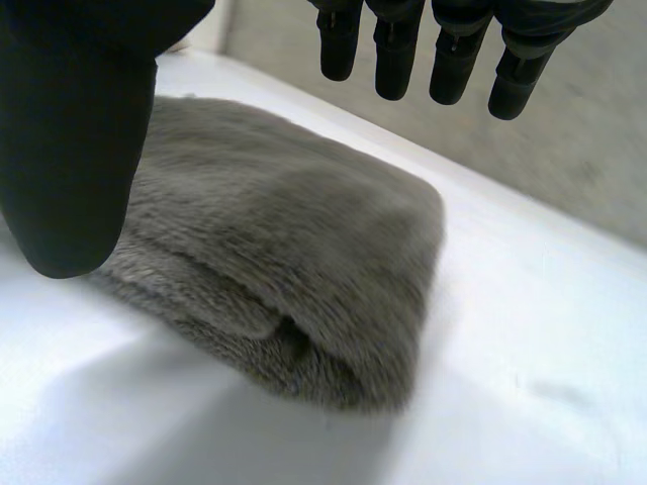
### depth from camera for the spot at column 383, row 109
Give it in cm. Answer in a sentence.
The spot at column 383, row 109 sits about 71.2 centimetres away.

